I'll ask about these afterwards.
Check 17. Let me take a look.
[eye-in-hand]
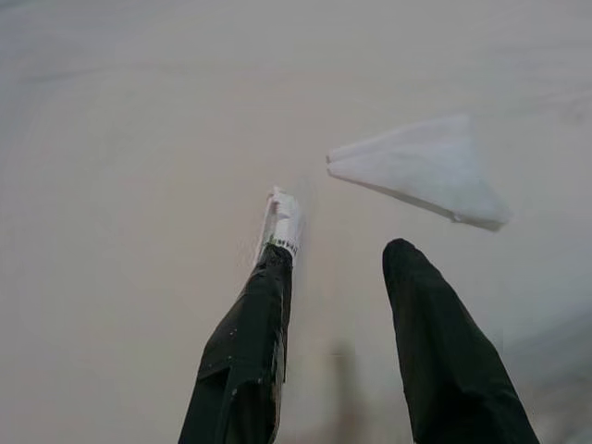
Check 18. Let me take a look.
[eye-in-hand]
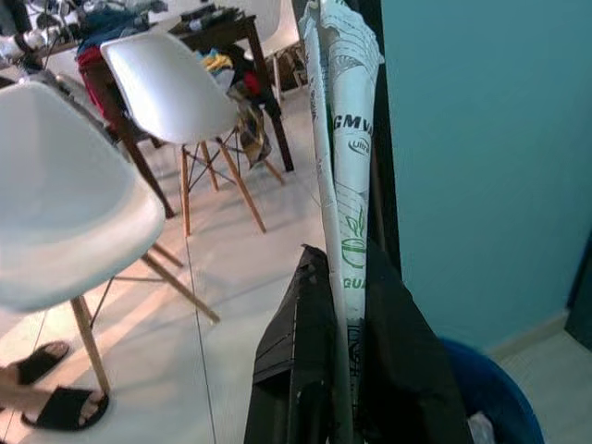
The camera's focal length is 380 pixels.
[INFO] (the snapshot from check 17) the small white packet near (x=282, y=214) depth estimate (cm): 23
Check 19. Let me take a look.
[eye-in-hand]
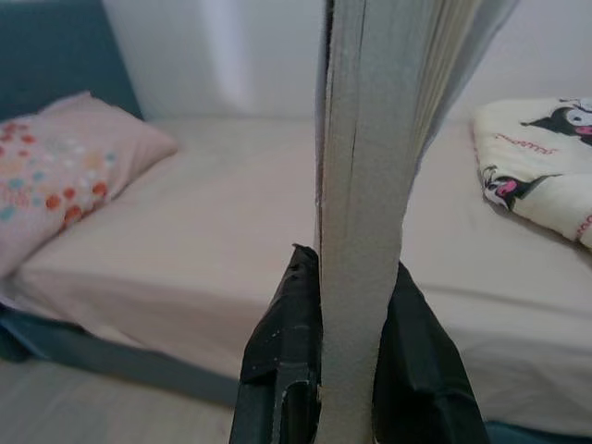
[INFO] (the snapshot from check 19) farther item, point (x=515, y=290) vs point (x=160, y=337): point (x=160, y=337)
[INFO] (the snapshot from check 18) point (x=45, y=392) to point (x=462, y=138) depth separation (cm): 55
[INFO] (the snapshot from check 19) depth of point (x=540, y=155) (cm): 85
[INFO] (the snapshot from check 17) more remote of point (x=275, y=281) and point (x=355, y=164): point (x=355, y=164)
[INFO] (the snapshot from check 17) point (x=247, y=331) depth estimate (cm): 7
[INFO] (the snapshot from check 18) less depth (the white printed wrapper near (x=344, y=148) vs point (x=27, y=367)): white printed wrapper near (x=344, y=148)
